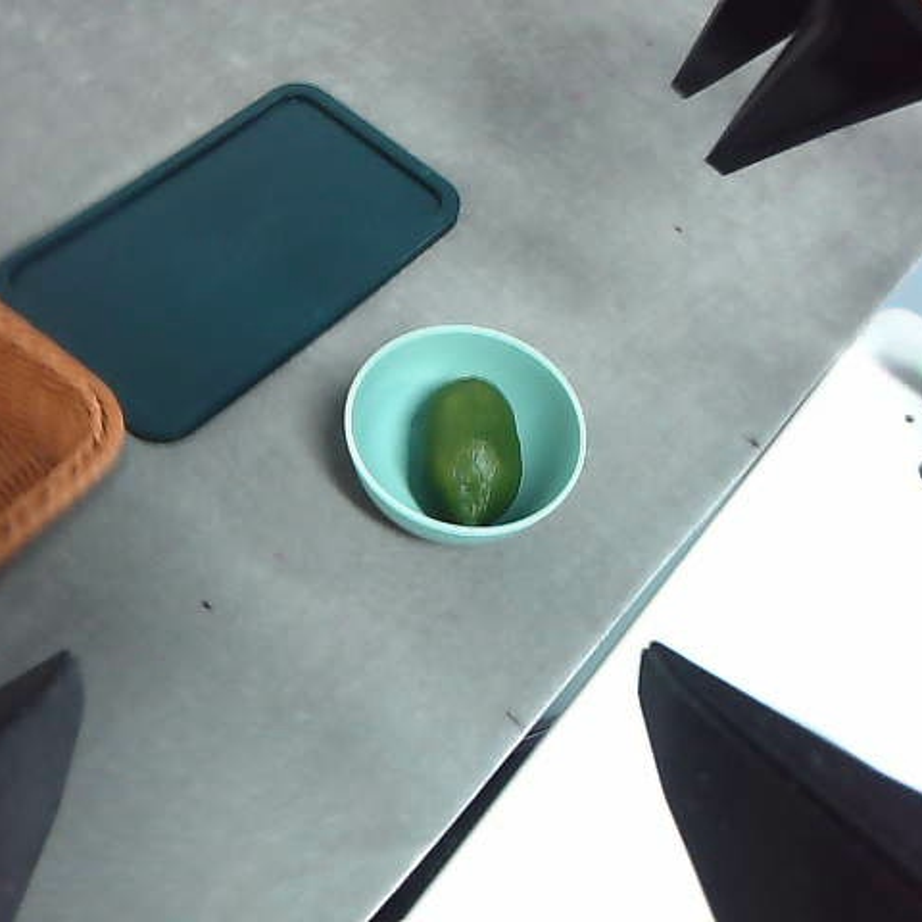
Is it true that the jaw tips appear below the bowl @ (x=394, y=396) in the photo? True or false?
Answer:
True.
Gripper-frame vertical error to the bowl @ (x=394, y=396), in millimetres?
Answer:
You'd move 61 mm down.
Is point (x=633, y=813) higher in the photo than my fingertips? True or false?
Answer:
False.
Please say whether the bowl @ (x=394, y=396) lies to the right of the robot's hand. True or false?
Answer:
true
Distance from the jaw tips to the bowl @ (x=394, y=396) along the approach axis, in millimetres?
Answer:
Around 348 mm to go.
